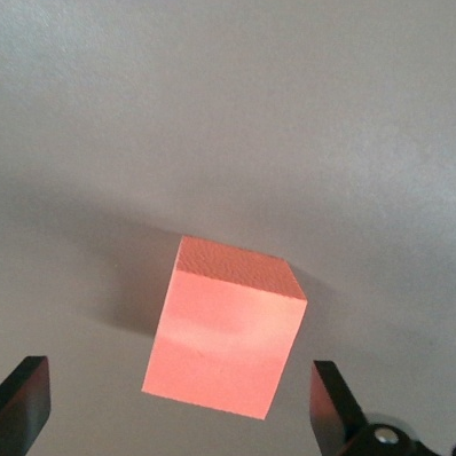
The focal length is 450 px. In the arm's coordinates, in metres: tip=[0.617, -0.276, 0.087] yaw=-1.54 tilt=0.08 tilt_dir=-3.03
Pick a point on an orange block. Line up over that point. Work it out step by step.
Orange block: pixel (236, 301)
Going straight down, the gripper lands at: (184, 343)
Offset right in the picture ≈ 0.023 m
Offset up in the picture ≈ 0.019 m
Picture right, in the arm's axes = (cos(yaw), sin(yaw)) = (cos(-1.54), sin(-1.54)) = (0.031, -1.000)
Picture up, in the arm's axes = (-sin(yaw), cos(yaw)) = (1.000, 0.031)
Move = offset right × picture right + offset up × picture up = 0.023 × (0.031, -1.000) + 0.019 × (1.000, 0.031) = (0.020, -0.022) m
Target = tip + move = (0.617, -0.276) + (0.020, -0.022) = (0.637, -0.298) m
Length of the move = √(0.020² + (-0.022)²) = 0.030 m
Lined up before moving (within 0.02 m)? 0.030 ≥ 0.02, so no
